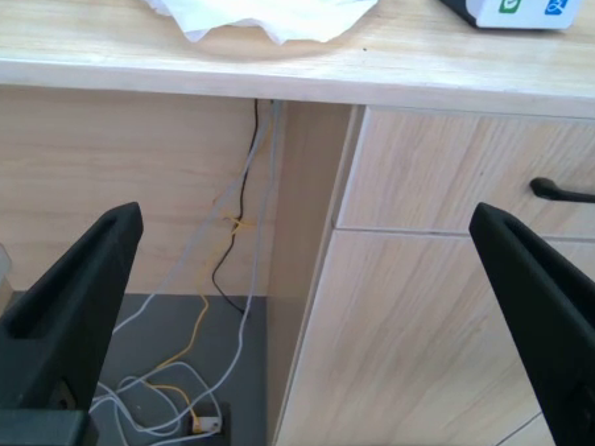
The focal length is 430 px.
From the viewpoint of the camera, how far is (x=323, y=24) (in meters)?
0.307

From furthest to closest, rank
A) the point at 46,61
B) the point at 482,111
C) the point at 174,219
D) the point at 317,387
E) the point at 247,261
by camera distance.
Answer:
1. the point at 247,261
2. the point at 174,219
3. the point at 317,387
4. the point at 482,111
5. the point at 46,61

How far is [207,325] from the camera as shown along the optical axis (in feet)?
3.898

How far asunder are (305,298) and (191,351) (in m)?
0.729

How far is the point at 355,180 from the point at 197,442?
87.7 centimetres

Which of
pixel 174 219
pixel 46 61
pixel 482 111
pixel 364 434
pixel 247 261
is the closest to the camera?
pixel 46 61

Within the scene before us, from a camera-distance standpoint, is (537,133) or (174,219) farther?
(174,219)

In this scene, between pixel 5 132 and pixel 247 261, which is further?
pixel 247 261

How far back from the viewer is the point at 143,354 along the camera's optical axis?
1.121m

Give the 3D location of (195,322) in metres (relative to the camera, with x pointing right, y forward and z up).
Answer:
(-0.288, 1.190, -0.278)

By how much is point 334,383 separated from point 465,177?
37.6cm

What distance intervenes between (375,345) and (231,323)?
70.0 centimetres

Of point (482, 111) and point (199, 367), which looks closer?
point (482, 111)

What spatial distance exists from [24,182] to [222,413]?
0.717 metres

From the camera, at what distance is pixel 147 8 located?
367 millimetres

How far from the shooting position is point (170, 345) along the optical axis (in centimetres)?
114.2

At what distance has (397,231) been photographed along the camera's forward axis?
44.5 centimetres

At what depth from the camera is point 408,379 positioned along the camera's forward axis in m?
0.651

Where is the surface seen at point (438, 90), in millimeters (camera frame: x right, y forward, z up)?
(105, 338, 100)

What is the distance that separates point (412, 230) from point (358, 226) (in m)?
0.059

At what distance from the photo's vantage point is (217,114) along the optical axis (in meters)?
0.852

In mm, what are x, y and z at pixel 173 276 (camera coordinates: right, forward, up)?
(-354, 1205, -152)

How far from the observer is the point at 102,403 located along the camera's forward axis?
103.9cm
